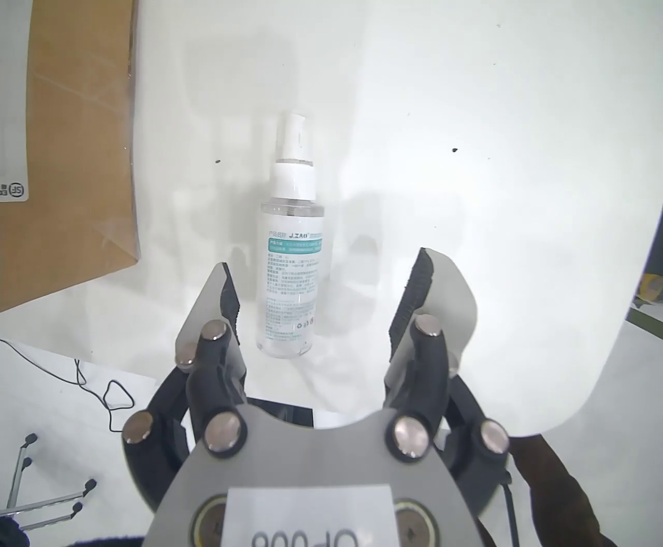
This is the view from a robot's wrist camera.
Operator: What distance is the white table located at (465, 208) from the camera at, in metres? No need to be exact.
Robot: 0.15
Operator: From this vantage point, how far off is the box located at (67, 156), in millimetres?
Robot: 130
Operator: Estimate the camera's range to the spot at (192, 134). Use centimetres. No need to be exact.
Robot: 16
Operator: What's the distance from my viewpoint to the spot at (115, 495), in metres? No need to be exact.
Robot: 1.31
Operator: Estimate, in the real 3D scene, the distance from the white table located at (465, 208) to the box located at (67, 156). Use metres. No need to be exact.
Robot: 0.24
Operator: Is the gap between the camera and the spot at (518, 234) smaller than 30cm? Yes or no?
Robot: yes
